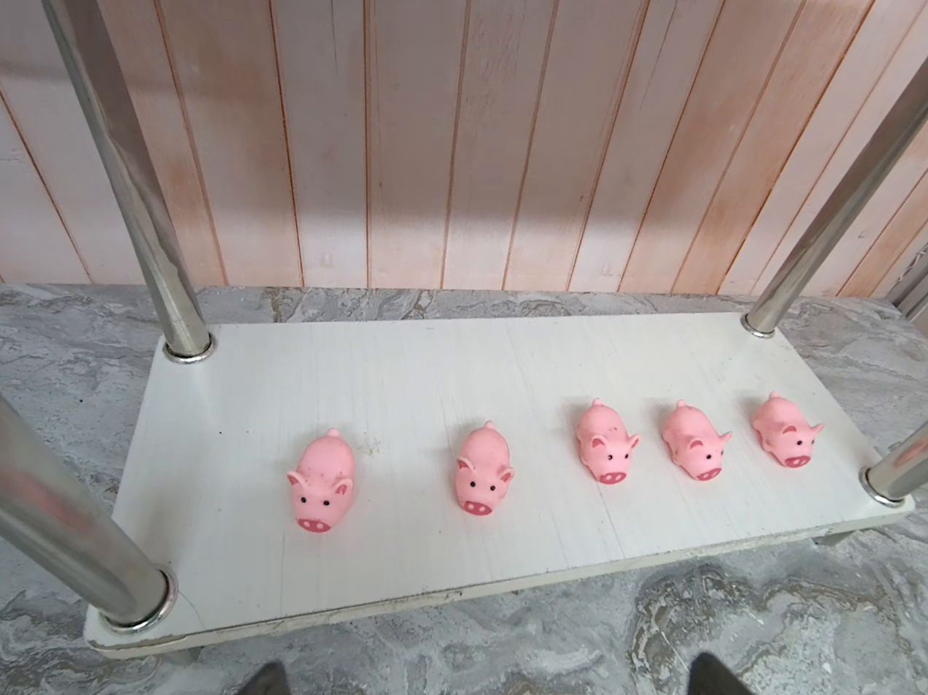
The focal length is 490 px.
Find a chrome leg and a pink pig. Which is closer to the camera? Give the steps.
Chrome leg: pixel (178, 315), depth ≈ 29.5 cm
Pink pig: pixel (324, 476), depth ≈ 25.1 cm
Comparison: 25.1 < 29.5
Closer: pink pig
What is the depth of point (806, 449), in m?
0.33
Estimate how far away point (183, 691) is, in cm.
26.3
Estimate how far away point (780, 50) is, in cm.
42.8
